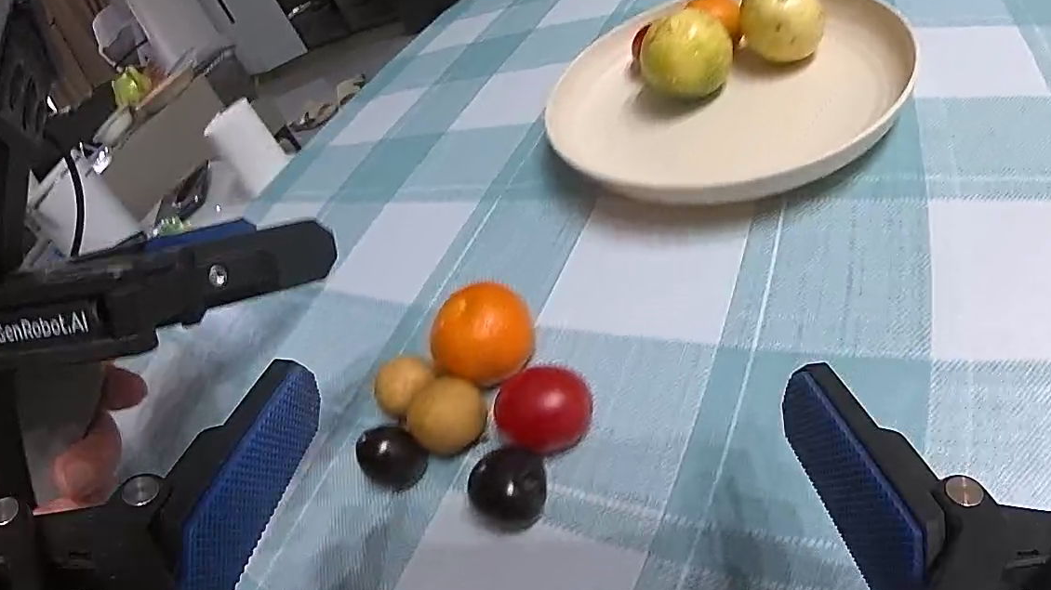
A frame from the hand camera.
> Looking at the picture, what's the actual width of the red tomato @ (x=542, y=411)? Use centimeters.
Best guess: 3.1 cm.
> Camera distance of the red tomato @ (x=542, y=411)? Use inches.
I'd estimate 6.6 in.
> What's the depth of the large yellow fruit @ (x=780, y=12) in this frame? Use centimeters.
The camera is 25.8 cm from the large yellow fruit @ (x=780, y=12).
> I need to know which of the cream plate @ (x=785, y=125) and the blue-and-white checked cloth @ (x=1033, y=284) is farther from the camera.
The cream plate is the more distant one.
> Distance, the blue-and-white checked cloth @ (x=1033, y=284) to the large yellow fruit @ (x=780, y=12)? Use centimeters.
Close to 17.8 cm.
